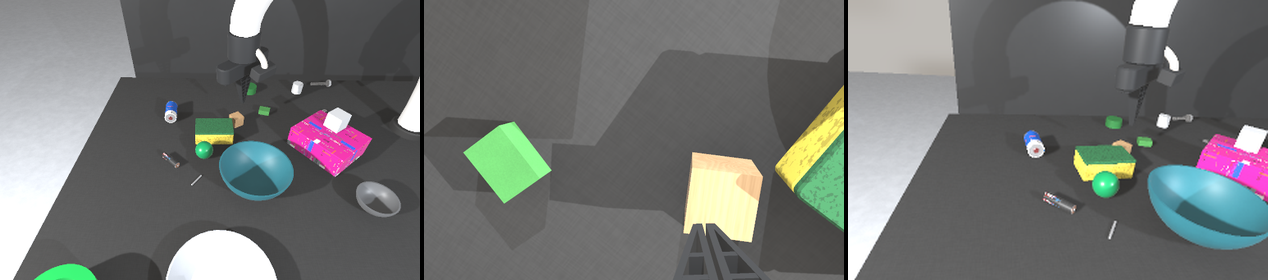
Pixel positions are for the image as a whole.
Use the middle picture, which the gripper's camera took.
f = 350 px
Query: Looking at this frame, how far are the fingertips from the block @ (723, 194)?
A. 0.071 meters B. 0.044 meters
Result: B
